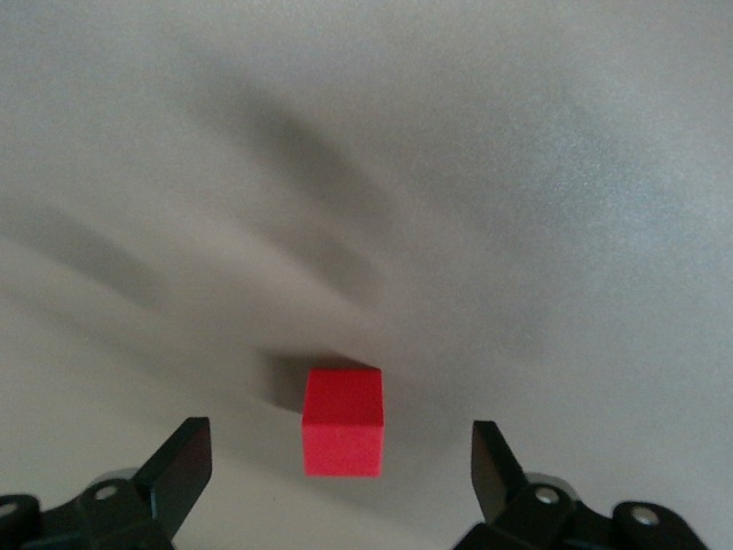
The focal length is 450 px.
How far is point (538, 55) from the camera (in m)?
0.138
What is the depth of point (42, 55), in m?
0.140
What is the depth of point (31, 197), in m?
0.165
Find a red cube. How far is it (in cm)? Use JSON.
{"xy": [345, 403], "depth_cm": 18.8}
